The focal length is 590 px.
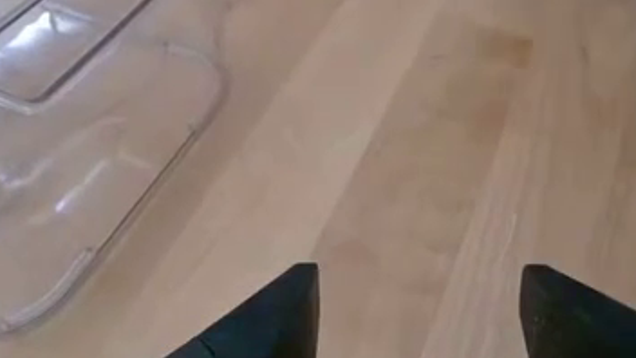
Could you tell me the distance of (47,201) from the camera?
225 mm

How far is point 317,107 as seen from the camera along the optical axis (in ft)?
0.815

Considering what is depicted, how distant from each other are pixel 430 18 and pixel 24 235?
197mm

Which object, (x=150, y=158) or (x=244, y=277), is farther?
(x=150, y=158)

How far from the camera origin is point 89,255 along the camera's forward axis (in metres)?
0.209

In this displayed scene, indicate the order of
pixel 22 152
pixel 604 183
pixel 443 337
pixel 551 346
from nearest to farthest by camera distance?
pixel 551 346 < pixel 443 337 < pixel 604 183 < pixel 22 152

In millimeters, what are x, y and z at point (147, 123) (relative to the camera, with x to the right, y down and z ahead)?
(-69, -22, 247)

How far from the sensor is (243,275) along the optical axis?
7.92 inches

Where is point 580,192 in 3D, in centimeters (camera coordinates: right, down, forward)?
(9.9, 0.5, 21.3)

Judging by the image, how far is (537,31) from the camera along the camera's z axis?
0.271m

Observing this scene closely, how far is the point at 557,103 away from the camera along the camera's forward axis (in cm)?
24.2

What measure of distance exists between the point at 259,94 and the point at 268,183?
0.159 ft

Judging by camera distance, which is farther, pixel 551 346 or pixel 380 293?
pixel 380 293

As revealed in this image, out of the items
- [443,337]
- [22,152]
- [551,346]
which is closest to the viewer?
[551,346]

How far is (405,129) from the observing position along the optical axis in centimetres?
23.8

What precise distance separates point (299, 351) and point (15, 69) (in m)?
0.238

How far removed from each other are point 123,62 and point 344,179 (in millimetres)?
120

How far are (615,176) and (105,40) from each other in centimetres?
23.1

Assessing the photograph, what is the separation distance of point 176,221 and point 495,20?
17.5 centimetres

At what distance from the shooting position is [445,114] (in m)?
0.241

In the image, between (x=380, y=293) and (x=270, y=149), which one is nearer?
(x=380, y=293)

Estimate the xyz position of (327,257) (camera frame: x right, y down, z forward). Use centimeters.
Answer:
(0.4, 2.7, 20.3)

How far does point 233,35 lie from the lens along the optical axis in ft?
0.919
